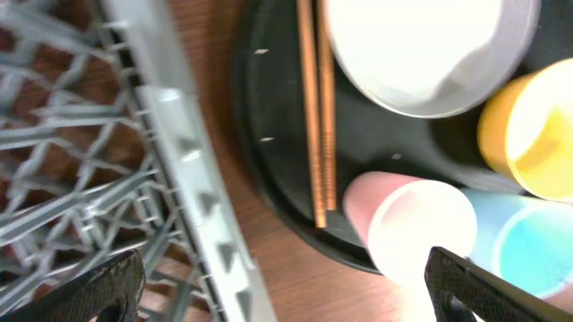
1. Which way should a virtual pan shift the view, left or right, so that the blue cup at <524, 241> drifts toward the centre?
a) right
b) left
a
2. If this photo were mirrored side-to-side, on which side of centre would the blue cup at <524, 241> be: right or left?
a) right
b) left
b
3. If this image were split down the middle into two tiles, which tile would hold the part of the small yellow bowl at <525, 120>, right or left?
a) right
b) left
a
